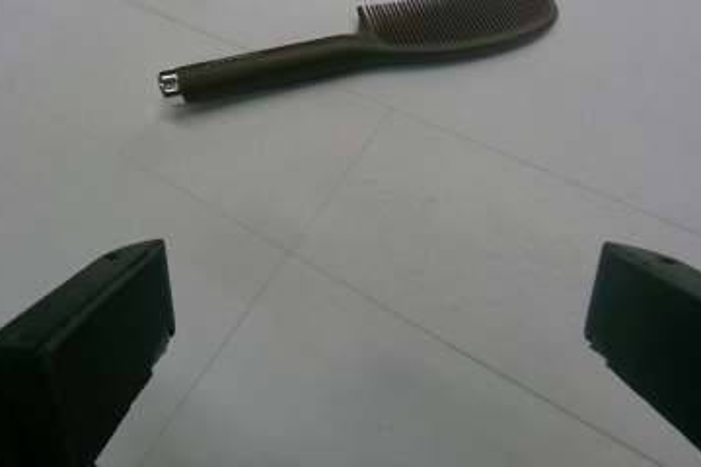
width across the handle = 1.8 cm
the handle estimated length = 11.2 cm
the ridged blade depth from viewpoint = 23.2 cm
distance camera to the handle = 21.6 cm
